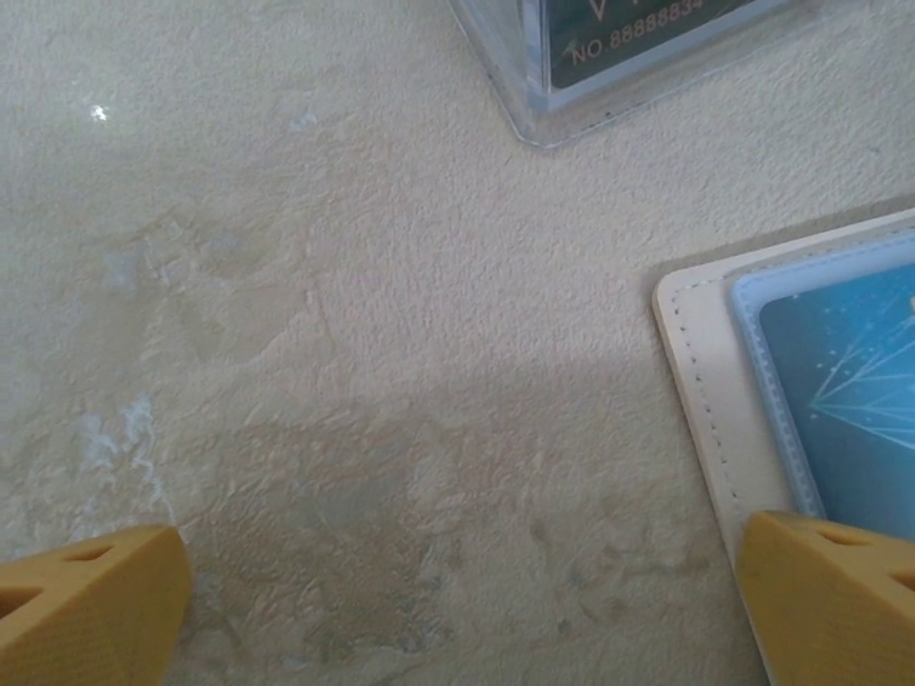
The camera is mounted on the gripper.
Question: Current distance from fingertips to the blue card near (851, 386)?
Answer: Around 7 cm to the blue card near (851, 386).

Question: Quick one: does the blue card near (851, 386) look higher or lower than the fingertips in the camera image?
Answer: The blue card near (851, 386) is higher in the camera image.

